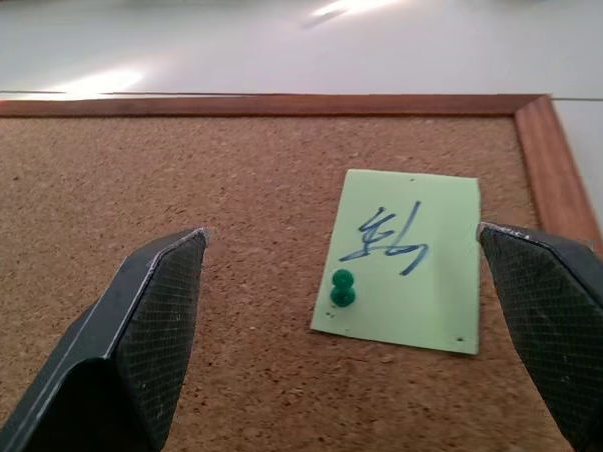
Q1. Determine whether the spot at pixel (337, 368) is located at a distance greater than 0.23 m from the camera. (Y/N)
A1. N

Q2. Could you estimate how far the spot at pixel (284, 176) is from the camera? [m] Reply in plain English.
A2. The depth of the spot at pixel (284, 176) is 0.176 m.

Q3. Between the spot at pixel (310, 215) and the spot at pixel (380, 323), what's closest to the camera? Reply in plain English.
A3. Depth-wise, of the spot at pixel (310, 215) and the spot at pixel (380, 323), the nearer is the spot at pixel (380, 323).

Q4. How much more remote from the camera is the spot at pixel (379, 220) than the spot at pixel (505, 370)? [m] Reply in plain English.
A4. The depth gap between the spot at pixel (505, 370) and the farther spot at pixel (379, 220) is 0.043 m.

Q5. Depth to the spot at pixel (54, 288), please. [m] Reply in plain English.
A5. The spot at pixel (54, 288) is at a depth of 0.148 m.

